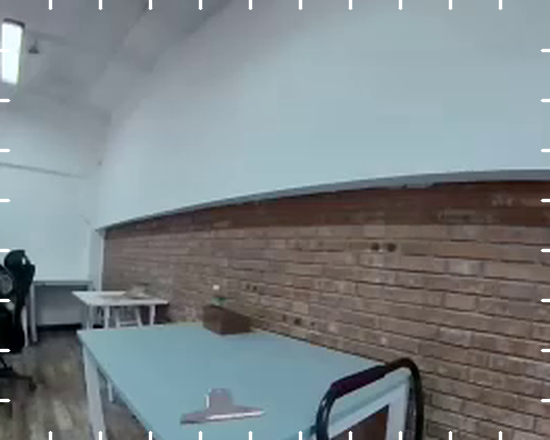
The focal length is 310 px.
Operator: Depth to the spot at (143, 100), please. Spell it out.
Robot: three hundred fifty centimetres
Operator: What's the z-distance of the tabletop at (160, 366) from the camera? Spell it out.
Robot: ninety-one centimetres
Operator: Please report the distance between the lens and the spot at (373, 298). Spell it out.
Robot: one hundred ten centimetres
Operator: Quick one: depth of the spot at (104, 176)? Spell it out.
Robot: four hundred forty centimetres
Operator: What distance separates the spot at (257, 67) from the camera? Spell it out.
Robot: one hundred seventy-nine centimetres
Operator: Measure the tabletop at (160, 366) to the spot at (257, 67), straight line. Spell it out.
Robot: one hundred fifty-seven centimetres
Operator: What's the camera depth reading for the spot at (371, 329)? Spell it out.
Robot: one hundred eight centimetres
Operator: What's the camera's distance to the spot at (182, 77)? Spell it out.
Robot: two hundred sixty-eight centimetres
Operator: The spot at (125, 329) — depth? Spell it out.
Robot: one hundred forty-one centimetres
